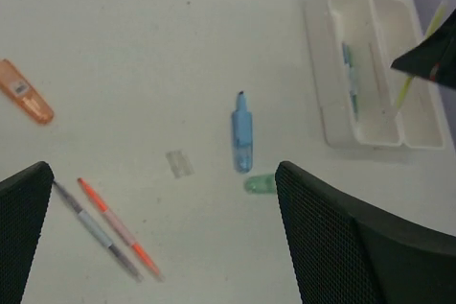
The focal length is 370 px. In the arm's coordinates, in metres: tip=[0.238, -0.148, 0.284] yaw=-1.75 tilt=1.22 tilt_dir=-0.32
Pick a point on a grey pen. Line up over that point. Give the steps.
Grey pen: at (96, 229)
Spot straight below the gripper: (72, 233)
Gap right in the picture ≈ 0.023 m
Gap up in the picture ≈ 0.004 m
Picture right, in the arm's axes = (cos(yaw), sin(yaw)) = (cos(-1.75), sin(-1.75)) = (-0.178, -0.984)
Picture up, in the arm's axes = (-sin(yaw), cos(yaw)) = (0.984, -0.178)
Move = gap right · picture right + gap up · picture up = 0.023 · (-0.178, -0.984) + 0.004 · (0.984, -0.178) = (0.000, -0.023) m
Goal = tip + move = (0.238, -0.148) + (0.000, -0.023) = (0.238, -0.171) m
Length of the move = √(0.000² + (-0.023)²) = 0.023 m
Lined up before the move (within 0.02 m)? 0.023 ≥ 0.02, so no
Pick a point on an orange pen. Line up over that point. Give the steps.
Orange pen: at (119, 227)
Spot straight below the gripper: (72, 233)
Gap right in the picture ≈ 0.048 m
Gap up in the picture ≈ 0.008 m
Picture right, in the arm's axes = (cos(yaw), sin(yaw)) = (cos(-1.75), sin(-1.75)) = (-0.178, -0.984)
Picture up, in the arm's axes = (-sin(yaw), cos(yaw)) = (0.984, -0.178)
Move = gap right · picture right + gap up · picture up = 0.048 · (-0.178, -0.984) + 0.008 · (0.984, -0.178) = (-0.001, -0.049) m
Goal = tip + move = (0.238, -0.148) + (-0.001, -0.049) = (0.237, -0.197) m
Length of the move = √((-0.001)² + (-0.049)²) = 0.049 m
Lined up before the move (within 0.02 m)? 0.049 ≥ 0.02, so no
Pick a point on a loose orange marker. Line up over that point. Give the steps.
Loose orange marker: at (16, 85)
Spot straight below the gripper: (72, 233)
Gap right in the picture ≈ -0.075 m
Gap up in the picture ≈ 0.149 m
Picture right, in the arm's axes = (cos(yaw), sin(yaw)) = (cos(-1.75), sin(-1.75)) = (-0.178, -0.984)
Picture up, in the arm's axes = (-sin(yaw), cos(yaw)) = (0.984, -0.178)
Move = gap right · picture right + gap up · picture up = -0.075 · (-0.178, -0.984) + 0.149 · (0.984, -0.178) = (0.160, 0.047) m
Goal = tip + move = (0.238, -0.148) + (0.160, 0.047) = (0.398, -0.101) m
Length of the move = √(0.160² + 0.047²) = 0.167 m
Lined up before the move (within 0.02 m)? 0.167 ≥ 0.02, so no
